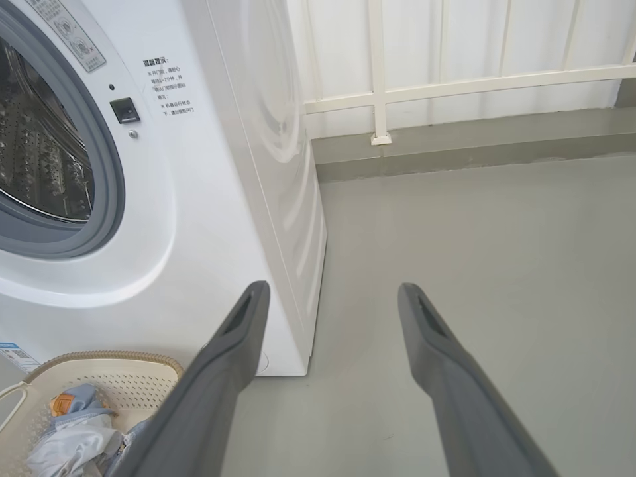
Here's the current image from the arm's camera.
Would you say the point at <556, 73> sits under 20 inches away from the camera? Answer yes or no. no
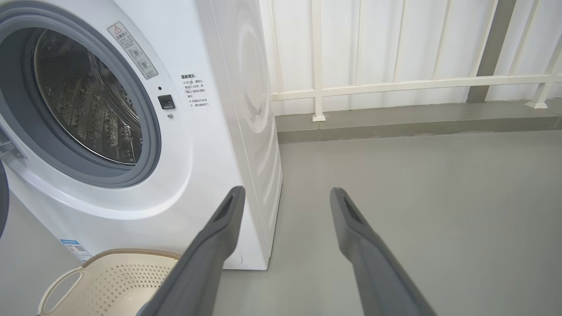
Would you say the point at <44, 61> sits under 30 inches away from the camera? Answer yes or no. yes
